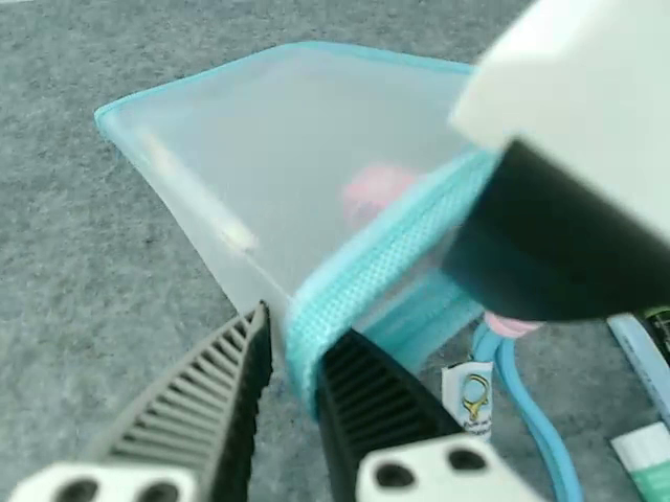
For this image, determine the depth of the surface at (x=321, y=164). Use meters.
0.206 meters

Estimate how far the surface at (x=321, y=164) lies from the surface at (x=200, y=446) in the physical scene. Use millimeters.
145 millimeters

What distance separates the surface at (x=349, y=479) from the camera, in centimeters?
7.6 centimeters

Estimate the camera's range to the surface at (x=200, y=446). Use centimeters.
7.9 centimeters

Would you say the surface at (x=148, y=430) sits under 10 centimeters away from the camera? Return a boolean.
True

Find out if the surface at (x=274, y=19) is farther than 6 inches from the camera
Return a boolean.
True

